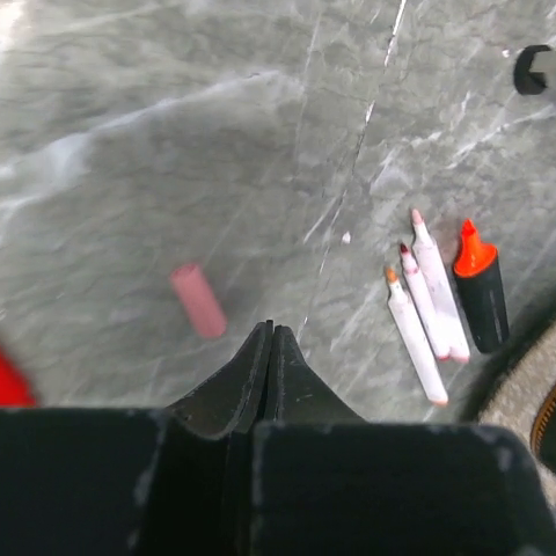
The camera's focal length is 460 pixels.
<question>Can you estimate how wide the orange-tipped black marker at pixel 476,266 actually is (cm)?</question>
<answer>2.7 cm</answer>
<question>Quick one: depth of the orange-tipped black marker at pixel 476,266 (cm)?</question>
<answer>24.5 cm</answer>
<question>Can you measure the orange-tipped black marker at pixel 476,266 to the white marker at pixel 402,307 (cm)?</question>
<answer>4.8 cm</answer>
